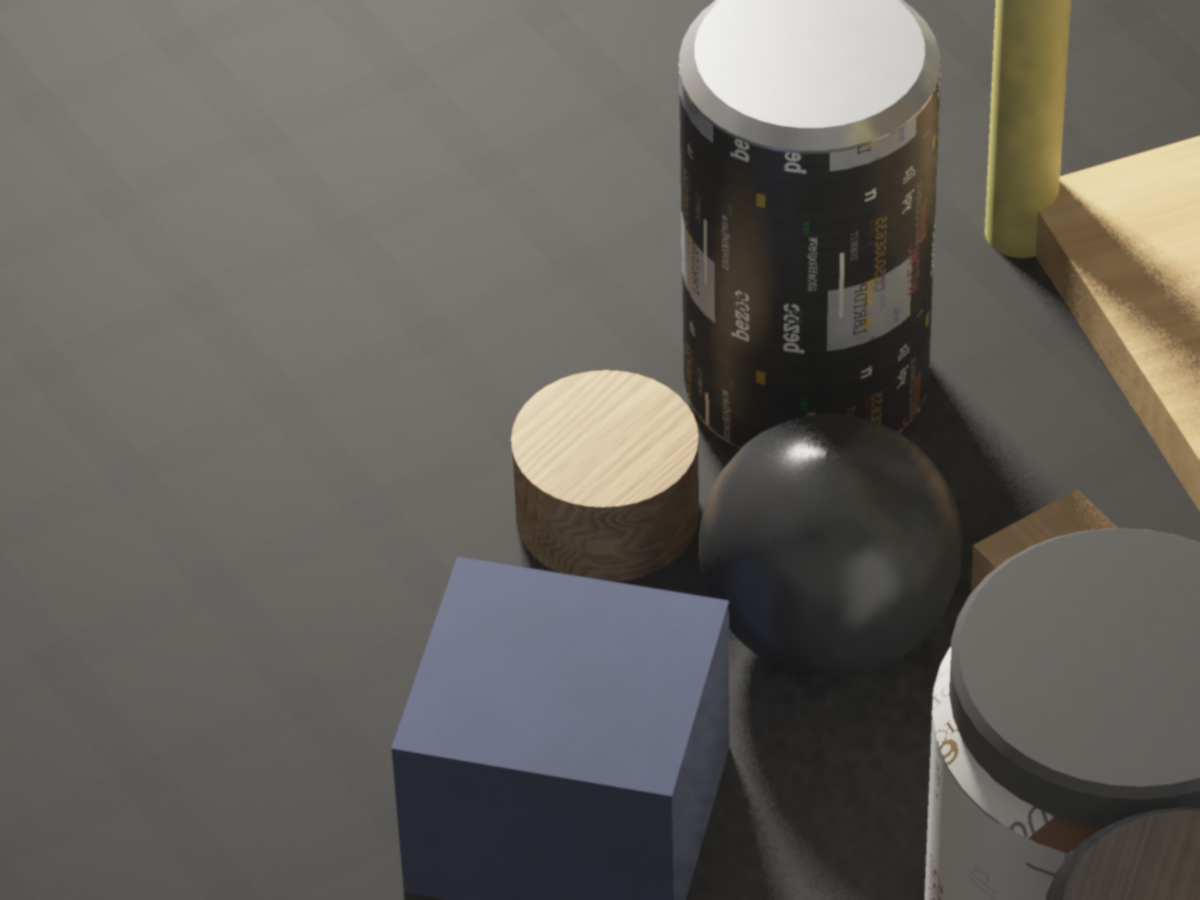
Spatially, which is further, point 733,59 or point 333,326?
point 333,326

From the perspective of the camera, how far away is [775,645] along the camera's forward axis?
121.7 centimetres

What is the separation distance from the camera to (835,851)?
1210mm

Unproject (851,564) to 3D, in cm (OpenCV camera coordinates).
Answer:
(6.2, 2.8, 120.2)

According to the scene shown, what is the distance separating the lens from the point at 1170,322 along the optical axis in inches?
51.50

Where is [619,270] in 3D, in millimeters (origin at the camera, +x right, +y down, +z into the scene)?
(5, -50, 1351)

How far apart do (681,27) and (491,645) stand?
0.293 meters

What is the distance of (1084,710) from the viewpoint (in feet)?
3.560

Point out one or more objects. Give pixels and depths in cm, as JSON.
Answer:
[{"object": "can", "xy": [807, 211], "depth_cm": 122.6}]

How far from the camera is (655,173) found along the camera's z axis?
4.519 feet

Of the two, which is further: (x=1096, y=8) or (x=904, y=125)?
(x=1096, y=8)

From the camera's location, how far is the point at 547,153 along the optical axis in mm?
1384

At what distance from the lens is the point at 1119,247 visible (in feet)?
4.357

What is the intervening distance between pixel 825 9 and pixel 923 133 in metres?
0.042

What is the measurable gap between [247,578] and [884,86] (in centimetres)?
21.3

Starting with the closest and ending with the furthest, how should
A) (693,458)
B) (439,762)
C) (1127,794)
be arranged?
1. (1127,794)
2. (439,762)
3. (693,458)

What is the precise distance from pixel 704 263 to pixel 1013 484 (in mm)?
106

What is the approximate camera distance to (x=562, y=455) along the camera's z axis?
4.146ft
